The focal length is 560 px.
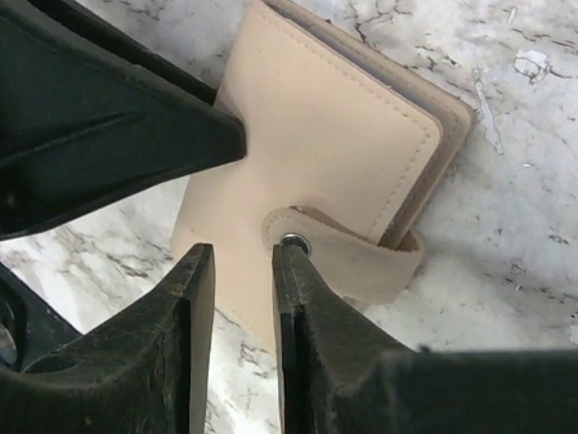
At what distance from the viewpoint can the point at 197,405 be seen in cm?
11.1

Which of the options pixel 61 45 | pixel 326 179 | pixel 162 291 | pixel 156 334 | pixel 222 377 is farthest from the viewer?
pixel 222 377

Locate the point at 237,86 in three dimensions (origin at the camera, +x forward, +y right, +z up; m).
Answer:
(0.178, -0.017, 0.042)

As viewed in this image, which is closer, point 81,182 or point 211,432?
point 81,182

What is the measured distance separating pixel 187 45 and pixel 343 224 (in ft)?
0.31

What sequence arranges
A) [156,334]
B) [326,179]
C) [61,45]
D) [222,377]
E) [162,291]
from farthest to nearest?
[222,377] > [326,179] > [61,45] > [162,291] > [156,334]

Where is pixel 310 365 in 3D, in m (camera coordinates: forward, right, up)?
(0.073, 0.003, -0.019)

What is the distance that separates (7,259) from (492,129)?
1.034 feet

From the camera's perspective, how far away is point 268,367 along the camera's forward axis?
234mm

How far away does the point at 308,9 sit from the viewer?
17.2 cm

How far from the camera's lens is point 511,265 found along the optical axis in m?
0.16

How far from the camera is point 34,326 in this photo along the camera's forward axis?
0.36 m

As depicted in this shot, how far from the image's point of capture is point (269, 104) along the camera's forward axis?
0.562 feet

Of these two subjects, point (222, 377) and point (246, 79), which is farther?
point (222, 377)

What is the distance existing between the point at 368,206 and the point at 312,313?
6.8 centimetres

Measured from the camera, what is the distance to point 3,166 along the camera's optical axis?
152 millimetres

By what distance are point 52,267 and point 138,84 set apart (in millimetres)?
199

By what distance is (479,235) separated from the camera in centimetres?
16.2

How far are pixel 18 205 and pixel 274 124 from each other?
0.08 m

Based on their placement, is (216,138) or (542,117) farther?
(216,138)

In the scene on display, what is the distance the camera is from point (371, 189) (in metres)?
0.16

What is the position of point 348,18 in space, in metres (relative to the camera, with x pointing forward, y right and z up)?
(0.165, 0.018, 0.060)

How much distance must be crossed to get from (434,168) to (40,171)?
11.3 centimetres
